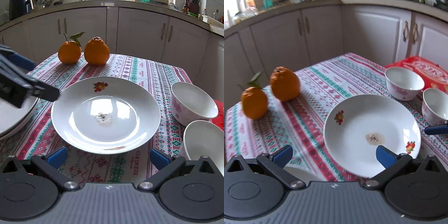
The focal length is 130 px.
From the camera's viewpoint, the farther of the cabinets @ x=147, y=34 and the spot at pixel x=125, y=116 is the cabinets @ x=147, y=34.
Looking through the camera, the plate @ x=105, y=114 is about 236 mm away.
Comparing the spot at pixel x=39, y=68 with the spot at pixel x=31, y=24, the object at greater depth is the spot at pixel x=31, y=24.
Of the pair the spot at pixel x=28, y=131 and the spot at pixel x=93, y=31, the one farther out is the spot at pixel x=93, y=31.
